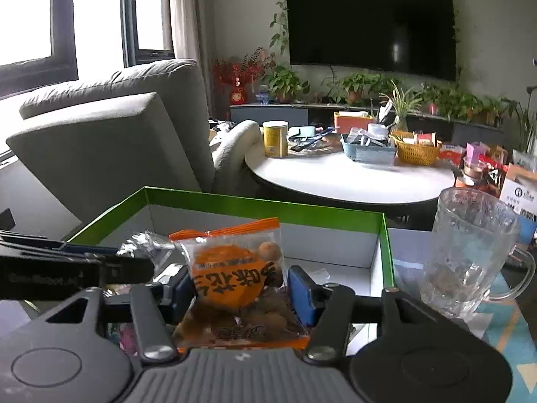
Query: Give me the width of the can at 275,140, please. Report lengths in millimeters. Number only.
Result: 79
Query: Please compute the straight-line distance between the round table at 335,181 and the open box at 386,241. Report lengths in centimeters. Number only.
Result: 54.7
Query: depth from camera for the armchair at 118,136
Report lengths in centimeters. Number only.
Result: 51.6
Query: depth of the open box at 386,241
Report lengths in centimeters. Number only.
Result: 20.9
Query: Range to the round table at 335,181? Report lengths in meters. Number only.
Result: 0.729
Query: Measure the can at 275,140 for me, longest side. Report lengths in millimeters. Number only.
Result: 126
